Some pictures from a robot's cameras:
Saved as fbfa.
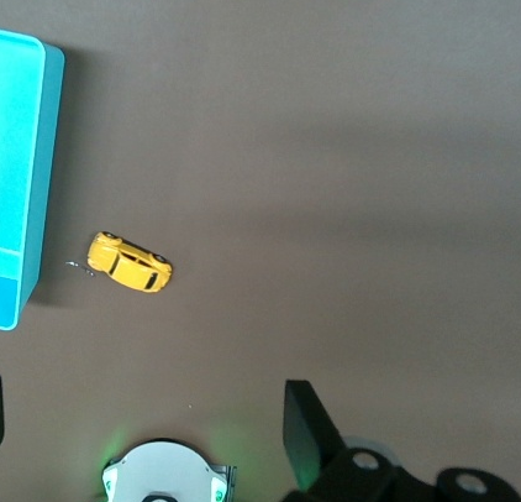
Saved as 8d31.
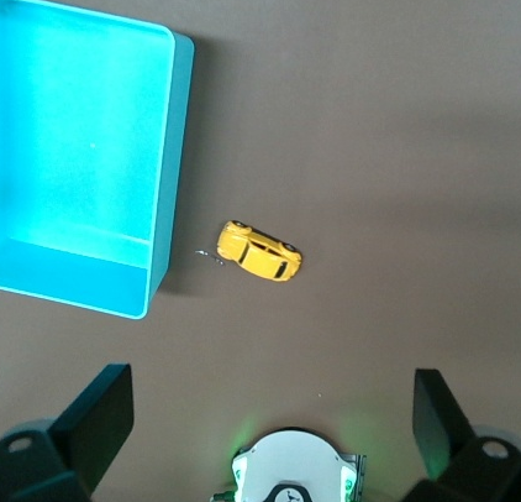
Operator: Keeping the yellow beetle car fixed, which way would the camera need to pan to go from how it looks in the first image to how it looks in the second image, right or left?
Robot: Left
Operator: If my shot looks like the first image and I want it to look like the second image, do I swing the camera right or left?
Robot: Left
